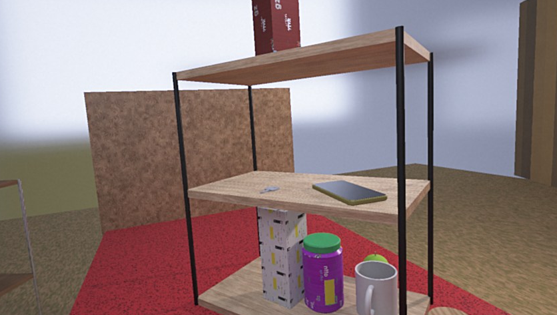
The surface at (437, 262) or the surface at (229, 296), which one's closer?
the surface at (229, 296)
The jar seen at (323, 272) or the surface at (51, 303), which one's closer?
the jar seen at (323, 272)
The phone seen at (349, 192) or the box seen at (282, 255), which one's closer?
the phone
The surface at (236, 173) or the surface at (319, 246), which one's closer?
the surface at (319, 246)
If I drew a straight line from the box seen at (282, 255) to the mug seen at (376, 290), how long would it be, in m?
0.177 m
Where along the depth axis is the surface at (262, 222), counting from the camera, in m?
0.626 m
